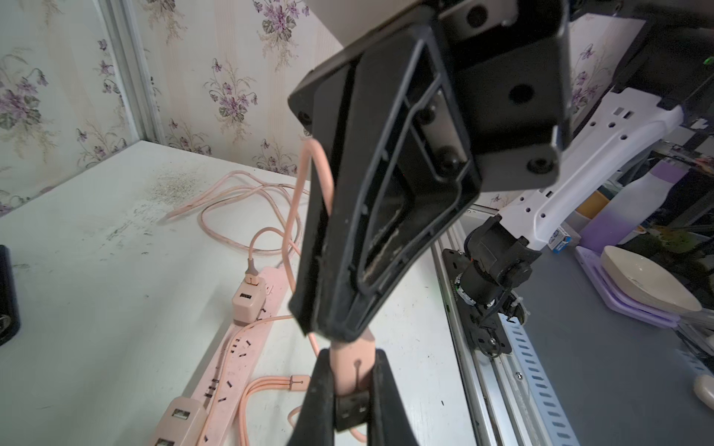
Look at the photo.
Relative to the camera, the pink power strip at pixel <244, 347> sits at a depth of 28.9 cm.
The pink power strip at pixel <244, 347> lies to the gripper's left.
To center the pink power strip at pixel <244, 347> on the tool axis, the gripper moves 12.5 cm to the left and 16.5 cm down.
